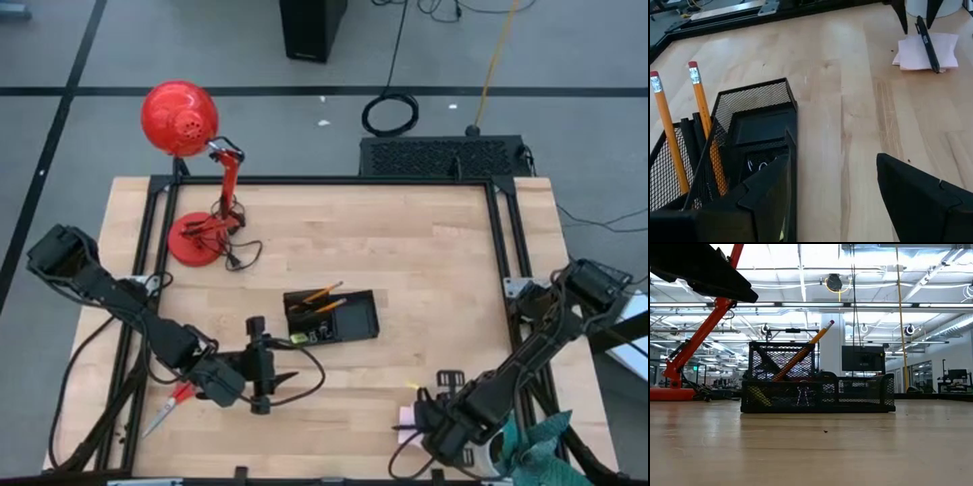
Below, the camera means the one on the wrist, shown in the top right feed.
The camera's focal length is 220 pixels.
> Distance, please: fingertips to the organizer located at x=756, y=135. [inches]
8.5
